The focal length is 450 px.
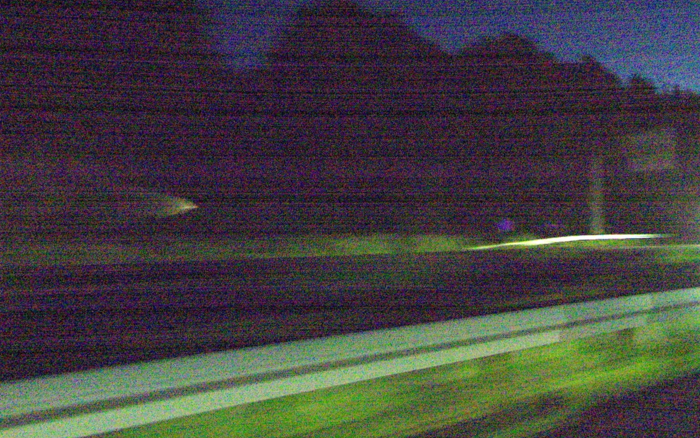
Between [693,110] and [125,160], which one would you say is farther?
[693,110]

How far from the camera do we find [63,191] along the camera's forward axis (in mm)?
22334

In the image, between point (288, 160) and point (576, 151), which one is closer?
point (288, 160)

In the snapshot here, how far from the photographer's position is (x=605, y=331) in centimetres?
392

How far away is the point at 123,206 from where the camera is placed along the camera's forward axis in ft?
77.7

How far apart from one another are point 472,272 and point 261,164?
74.6 feet

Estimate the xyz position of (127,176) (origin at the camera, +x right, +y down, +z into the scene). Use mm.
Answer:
(-11320, -2090, 23586)

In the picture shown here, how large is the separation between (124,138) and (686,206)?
55843 mm

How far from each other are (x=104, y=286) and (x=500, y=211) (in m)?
33.9

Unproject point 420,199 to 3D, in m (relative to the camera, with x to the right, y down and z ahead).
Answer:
(5.26, -1.37, 32.79)

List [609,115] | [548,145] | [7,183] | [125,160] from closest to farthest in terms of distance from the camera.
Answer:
[7,183]
[125,160]
[548,145]
[609,115]

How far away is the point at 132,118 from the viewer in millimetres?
23171

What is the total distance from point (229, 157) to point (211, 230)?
4493 mm

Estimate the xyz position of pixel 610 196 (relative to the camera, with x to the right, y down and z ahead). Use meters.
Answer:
(25.43, -2.15, 42.40)

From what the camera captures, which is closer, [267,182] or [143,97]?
[143,97]

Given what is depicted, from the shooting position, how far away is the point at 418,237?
1060 inches

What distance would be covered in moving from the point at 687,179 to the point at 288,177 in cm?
4710

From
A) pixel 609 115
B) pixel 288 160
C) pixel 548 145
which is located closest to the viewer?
pixel 288 160

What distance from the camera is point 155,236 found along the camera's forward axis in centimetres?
2311

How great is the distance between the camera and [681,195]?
48832mm

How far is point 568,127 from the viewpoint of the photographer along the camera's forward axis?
114ft

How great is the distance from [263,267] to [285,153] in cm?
1299

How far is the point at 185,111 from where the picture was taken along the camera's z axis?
2400 cm
